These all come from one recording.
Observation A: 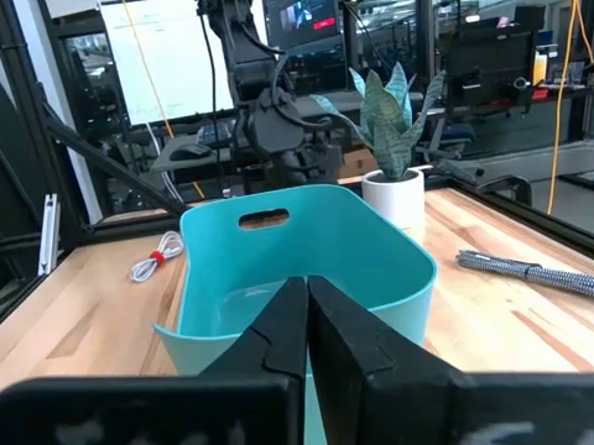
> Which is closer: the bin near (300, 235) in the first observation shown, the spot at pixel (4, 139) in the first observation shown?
The bin near (300, 235) in the first observation shown.
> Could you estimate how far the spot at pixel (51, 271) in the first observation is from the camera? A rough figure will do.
641 mm.
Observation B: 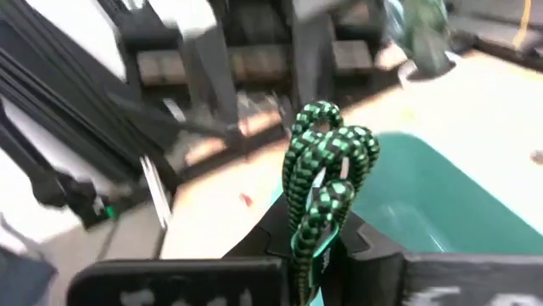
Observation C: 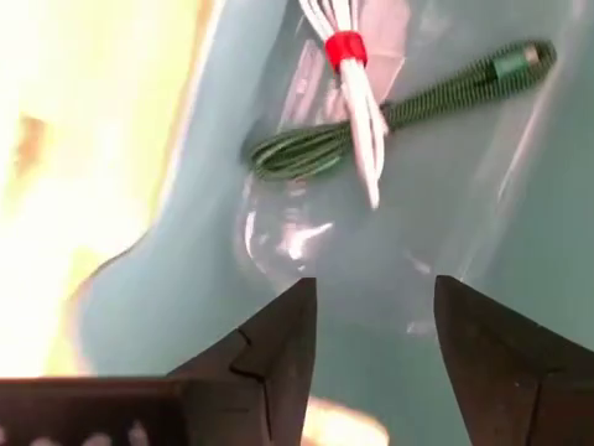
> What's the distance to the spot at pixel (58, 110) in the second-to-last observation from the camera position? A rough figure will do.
2333 mm.
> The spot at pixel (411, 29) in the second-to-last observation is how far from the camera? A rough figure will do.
376 mm.
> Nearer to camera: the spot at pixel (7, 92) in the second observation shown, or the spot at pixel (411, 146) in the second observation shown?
The spot at pixel (411, 146) in the second observation shown.
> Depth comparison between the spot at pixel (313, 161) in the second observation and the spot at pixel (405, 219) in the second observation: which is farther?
The spot at pixel (405, 219) in the second observation.
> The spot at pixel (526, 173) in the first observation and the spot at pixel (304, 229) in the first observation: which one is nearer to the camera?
The spot at pixel (304, 229) in the first observation.
